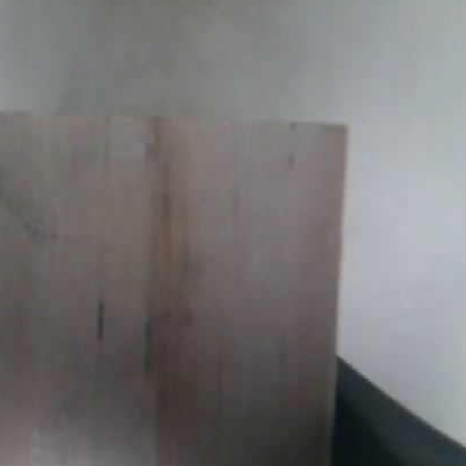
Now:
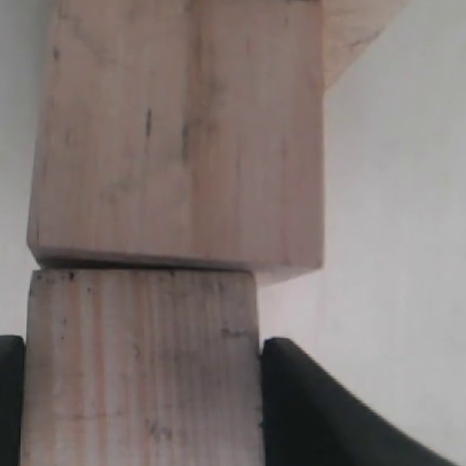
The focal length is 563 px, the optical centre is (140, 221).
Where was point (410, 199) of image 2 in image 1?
[429, 31]
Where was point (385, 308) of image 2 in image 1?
[399, 157]
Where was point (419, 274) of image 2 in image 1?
[439, 116]
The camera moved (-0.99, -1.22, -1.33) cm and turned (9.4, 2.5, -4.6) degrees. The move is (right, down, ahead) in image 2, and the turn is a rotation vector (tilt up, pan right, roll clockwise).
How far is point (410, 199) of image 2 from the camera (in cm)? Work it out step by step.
In image 1: (429, 31)
Lens distortion: small
With the camera's turn undone = (429, 31) rotated by (-9.4, -2.5, 4.6) degrees = (399, 153)
Disparity in y = 153 - 199 = -46 px
Pixels from centre = 153 - 221 = -68 px
Depth = (focal length * move down - pixels from centre * move ahead) / disparity = (563 * (-1.22) - (-68) * (-1.33)) / (-46) = (-686.86 - 90.44) / (-46) = -777.3 / (-46) = 16.9 cm
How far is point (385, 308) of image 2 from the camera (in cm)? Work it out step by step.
In image 1: (399, 157)
Lens distortion: small
With the camera's turn undone = (399, 157) rotated by (-9.4, -2.5, 4.6) degrees = (370, 269)
Disparity in y = 269 - 308 = -39 px
Pixels from centre = 269 - 221 = 48 px
Depth = (focal length * move down - pixels from centre * move ahead) / disparity = (563 * (-1.22) - 48 * (-1.33)) / (-39) = (-686.86 - (-63.84)) / (-39) = -623.02 / (-39) = 16.0 cm
